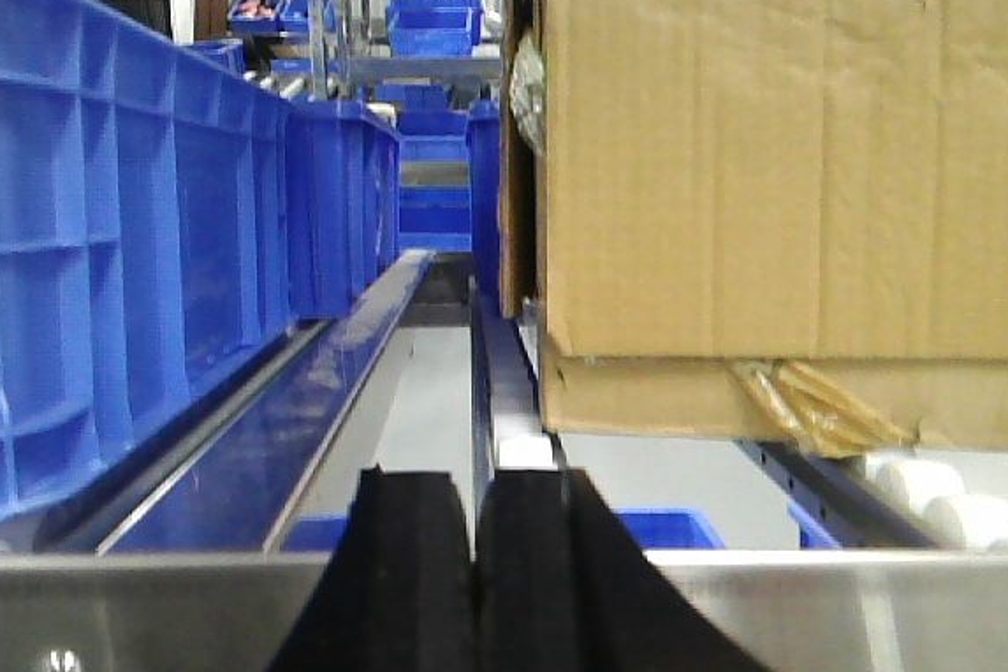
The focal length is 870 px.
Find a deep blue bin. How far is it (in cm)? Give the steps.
Position in the image: (90, 241)
Opposite edges: (100, 6), (100, 474)
Size in the image = 474 - 6 = 468 px
True size: about 15.3 cm
Depth = focal length * true size / size in the image = 870 * 15.3 / 468 = 28.4 cm
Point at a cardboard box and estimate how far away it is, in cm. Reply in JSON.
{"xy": [785, 171], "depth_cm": 33.4}
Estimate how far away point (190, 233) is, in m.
0.401
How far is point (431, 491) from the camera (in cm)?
10.9
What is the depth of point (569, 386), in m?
0.363
